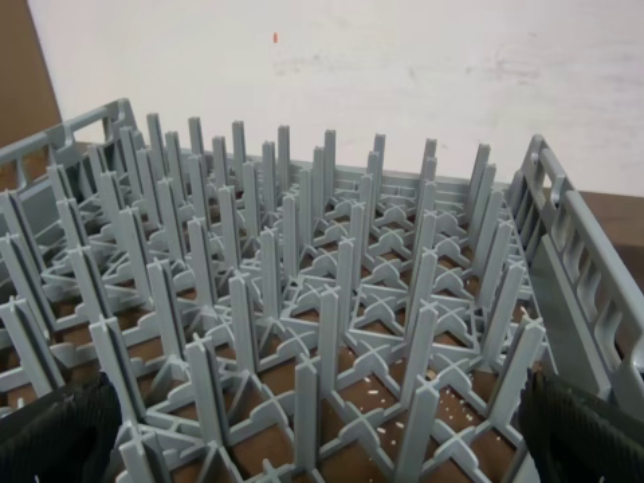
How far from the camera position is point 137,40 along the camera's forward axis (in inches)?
22.75

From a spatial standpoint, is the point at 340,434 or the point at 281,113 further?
the point at 281,113

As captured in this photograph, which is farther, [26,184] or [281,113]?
[281,113]

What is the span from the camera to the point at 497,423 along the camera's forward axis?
262 mm

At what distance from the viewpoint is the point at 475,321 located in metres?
0.337

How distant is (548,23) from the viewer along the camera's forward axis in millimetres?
486

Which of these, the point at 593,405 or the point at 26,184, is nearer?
the point at 593,405

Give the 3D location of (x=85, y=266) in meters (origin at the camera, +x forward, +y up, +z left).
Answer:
(0.280, -0.016, 0.155)

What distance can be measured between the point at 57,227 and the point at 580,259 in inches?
18.60

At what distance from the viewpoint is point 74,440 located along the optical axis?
0.256 feet

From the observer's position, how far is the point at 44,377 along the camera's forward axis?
26.4 centimetres

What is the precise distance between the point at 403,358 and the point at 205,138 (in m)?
0.461

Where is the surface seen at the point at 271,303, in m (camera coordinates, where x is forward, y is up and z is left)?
(0.328, -0.047, 0.038)

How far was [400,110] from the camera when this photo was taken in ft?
1.852

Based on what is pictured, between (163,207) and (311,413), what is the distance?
24.2 centimetres

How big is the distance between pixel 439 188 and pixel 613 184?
9.50 inches

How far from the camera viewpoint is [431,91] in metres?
0.546
